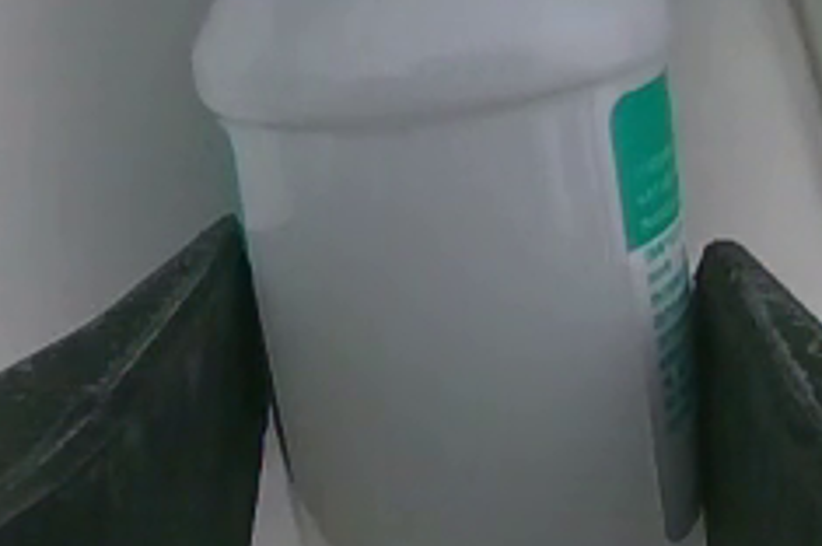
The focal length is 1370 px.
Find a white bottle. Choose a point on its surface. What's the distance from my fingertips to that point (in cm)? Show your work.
Where the fingertips would meet: at (493, 263), depth: about 14.9 cm
White bottle: at (431, 54), depth: about 11.3 cm
Ahead = object depth - fingertip depth = 11.3 - 14.9 = -3.6 cm
Right of the fingertips: about -0.4 cm
Down from the fingertips: about -2.1 cm
Distance = sqrt(ahead^2 + right^2 + down^2) = sqrt((-3.6)^2 + (-0.4)^2 + (-2.1)^2) = 4.2 cm
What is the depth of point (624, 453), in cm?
12.4
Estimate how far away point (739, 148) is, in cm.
20.1
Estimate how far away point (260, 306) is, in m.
0.127
